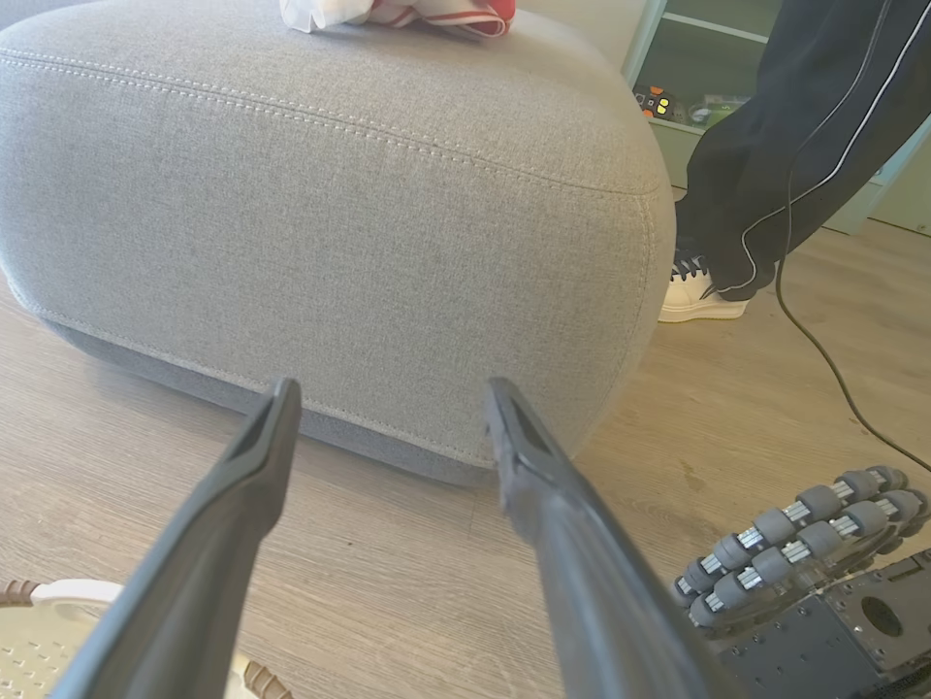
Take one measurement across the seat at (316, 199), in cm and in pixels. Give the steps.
Real span ≈ 32.3 cm
Opposite edges: (309, 436), (322, 34)
Span in pixels = √((322 - 309)² + (436 - 34)²) = 402 px
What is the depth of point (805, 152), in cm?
64.7
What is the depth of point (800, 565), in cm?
29.7
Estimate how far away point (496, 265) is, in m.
0.28
